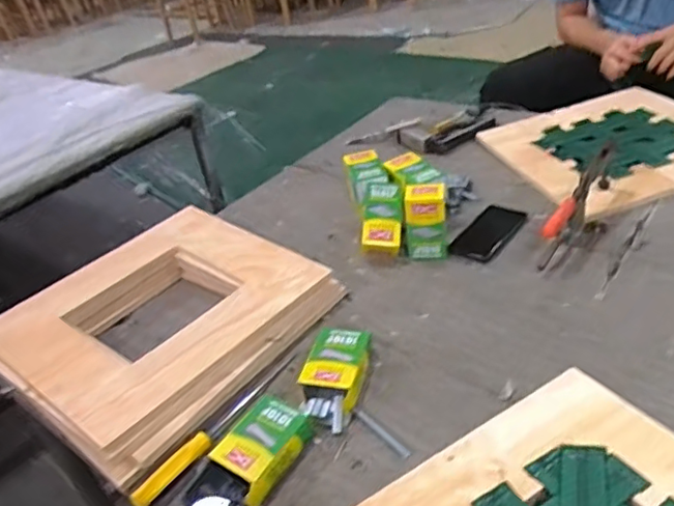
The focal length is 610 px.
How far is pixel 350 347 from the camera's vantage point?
2.779 feet

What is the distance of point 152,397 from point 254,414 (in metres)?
0.136

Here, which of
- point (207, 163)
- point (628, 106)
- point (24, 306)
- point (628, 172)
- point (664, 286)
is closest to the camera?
point (664, 286)

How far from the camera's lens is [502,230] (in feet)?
3.540

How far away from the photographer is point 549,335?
2.795 ft

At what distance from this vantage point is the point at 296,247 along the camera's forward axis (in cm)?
113.5

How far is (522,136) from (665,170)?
298mm

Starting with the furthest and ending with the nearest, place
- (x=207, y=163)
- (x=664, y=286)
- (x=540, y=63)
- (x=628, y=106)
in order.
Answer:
(x=207, y=163)
(x=540, y=63)
(x=628, y=106)
(x=664, y=286)

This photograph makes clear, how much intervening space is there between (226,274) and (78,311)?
250 millimetres

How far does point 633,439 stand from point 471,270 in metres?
0.386

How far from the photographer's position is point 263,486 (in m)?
0.703

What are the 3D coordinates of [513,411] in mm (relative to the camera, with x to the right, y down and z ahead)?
(210, 189, 734)

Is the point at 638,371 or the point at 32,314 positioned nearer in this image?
the point at 638,371

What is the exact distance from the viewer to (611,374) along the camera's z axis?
0.778 metres

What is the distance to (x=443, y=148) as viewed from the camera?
1.350 meters

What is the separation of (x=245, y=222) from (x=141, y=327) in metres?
0.310

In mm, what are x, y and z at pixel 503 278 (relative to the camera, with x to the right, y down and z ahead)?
(266, 40, 978)

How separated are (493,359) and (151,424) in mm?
457

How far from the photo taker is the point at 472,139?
137.3 centimetres

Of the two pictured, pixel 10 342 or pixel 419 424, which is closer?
pixel 419 424

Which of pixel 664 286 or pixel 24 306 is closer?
pixel 664 286

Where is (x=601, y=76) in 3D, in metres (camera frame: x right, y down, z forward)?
(0.642, -0.430, 1.498)

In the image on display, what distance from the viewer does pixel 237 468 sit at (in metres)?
0.709
